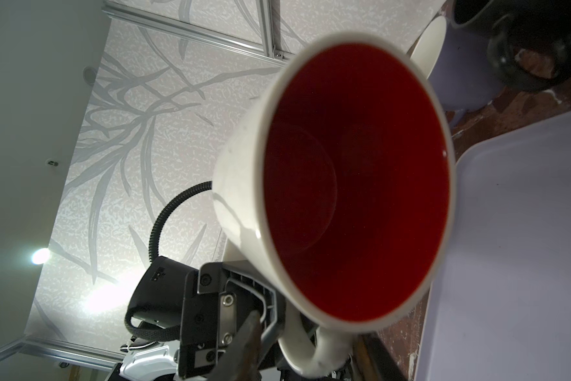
Can you tell which is nearer the fingertips, the dark mug near [555, 28] or the handle near [316, 361]?
the handle
